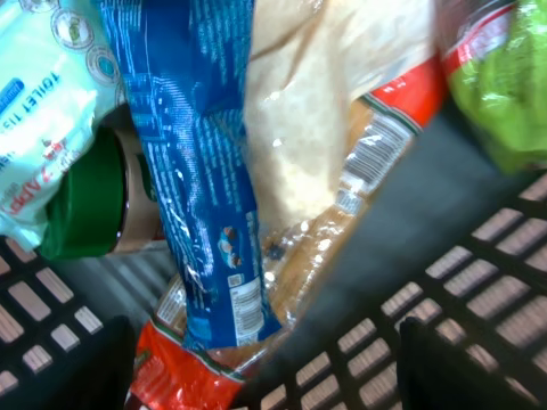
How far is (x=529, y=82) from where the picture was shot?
6.85 inches

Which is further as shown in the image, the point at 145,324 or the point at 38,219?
the point at 145,324

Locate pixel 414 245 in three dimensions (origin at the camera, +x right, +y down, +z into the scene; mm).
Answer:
(96, 28, 255)

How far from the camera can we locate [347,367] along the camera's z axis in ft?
0.732

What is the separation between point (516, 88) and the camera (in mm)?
177

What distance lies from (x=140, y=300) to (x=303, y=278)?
11.9 cm

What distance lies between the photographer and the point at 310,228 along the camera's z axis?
0.717 feet

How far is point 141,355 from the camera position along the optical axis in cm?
8.0

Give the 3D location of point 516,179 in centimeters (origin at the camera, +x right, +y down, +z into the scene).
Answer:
(15.8, -1.7, 24.4)

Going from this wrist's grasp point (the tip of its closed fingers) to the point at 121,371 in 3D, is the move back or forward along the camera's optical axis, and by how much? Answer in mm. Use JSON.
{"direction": "back", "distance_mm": 26}

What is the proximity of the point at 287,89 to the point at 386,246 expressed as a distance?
5.55 inches

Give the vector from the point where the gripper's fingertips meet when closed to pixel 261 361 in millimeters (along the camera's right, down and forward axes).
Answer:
(-3, 63, 134)

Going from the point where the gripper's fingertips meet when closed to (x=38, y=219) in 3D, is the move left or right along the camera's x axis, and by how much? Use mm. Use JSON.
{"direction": "left", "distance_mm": 99}

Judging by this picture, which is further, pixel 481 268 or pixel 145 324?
pixel 145 324

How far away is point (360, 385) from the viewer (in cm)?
20.6

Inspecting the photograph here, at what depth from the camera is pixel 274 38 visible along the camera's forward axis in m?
0.163

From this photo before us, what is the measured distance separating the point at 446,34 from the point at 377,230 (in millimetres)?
124

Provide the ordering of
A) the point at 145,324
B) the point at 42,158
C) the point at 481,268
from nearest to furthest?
1. the point at 42,158
2. the point at 481,268
3. the point at 145,324

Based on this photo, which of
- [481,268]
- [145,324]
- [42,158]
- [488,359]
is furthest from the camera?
[145,324]

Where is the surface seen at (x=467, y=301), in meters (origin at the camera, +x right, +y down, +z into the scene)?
(0.102, 0.051, 0.198)

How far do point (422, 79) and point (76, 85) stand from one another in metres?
0.175

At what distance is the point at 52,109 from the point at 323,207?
0.128m

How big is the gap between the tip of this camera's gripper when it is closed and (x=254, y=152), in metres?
0.098

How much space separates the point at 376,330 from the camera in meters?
0.230

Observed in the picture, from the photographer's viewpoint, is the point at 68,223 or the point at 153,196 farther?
the point at 153,196

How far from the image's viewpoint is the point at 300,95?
0.545 feet

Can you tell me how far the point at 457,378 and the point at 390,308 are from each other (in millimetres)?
181
